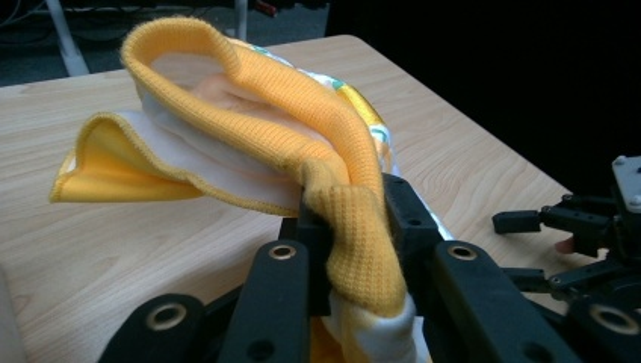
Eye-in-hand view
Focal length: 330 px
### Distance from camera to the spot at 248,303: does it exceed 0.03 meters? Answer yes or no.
yes

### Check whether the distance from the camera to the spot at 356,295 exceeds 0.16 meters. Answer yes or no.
no

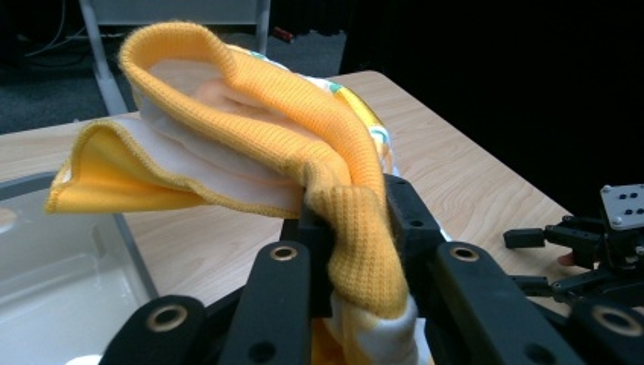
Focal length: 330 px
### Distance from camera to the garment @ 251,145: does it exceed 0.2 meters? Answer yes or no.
no

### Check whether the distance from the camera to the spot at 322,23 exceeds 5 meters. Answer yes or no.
no

